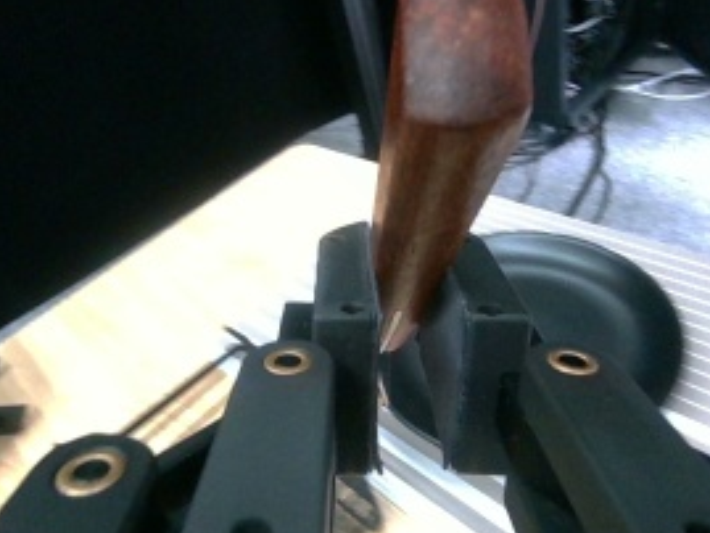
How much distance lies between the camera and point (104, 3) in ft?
2.975

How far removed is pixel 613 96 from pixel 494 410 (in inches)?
76.82

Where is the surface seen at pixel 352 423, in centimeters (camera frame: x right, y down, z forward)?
(0.0, 2.2, 8.2)

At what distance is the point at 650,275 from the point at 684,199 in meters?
1.123

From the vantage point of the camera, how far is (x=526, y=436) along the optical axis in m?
0.074

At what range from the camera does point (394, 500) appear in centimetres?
35.7

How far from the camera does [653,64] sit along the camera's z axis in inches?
73.49

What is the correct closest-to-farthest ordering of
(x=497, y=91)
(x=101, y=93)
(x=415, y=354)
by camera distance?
1. (x=497, y=91)
2. (x=415, y=354)
3. (x=101, y=93)

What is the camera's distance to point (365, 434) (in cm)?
8.3

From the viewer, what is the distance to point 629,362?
0.378 m

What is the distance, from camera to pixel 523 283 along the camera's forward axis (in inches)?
17.85

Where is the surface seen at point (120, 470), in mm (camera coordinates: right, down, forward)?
(-23, 20, 57)

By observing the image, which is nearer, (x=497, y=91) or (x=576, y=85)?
(x=497, y=91)

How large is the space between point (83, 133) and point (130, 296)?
0.487 meters

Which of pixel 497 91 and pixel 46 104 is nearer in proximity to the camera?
pixel 497 91

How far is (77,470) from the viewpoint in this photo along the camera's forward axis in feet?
0.186

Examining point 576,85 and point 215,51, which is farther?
point 576,85

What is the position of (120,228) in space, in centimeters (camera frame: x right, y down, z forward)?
(-43.1, -7.1, 103.6)

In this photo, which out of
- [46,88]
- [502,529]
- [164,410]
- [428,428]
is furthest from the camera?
[46,88]

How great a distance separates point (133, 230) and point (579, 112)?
4.100 feet

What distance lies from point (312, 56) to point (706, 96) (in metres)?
1.185

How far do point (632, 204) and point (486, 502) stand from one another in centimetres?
123.5

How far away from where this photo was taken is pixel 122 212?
40.52 inches
